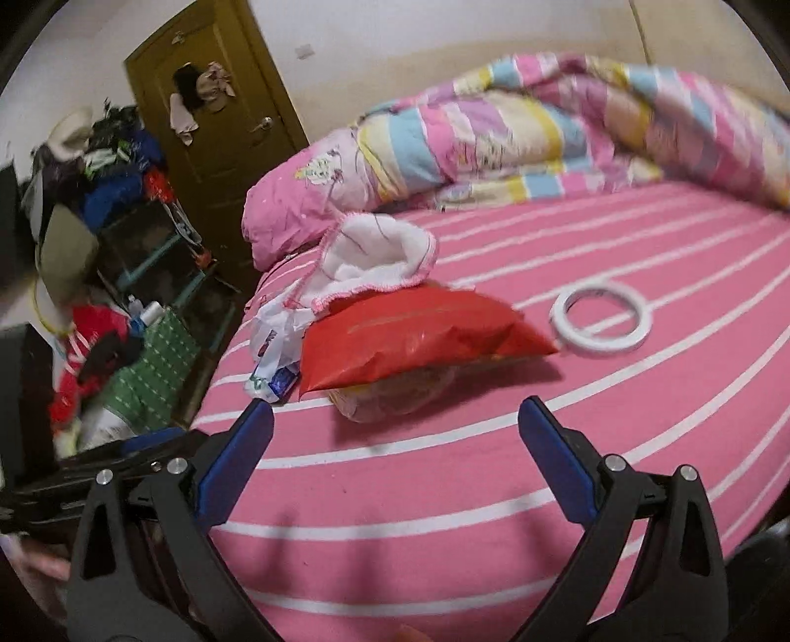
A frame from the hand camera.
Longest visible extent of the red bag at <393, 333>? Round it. 17 cm
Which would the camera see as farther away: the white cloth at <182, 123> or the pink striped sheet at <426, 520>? the white cloth
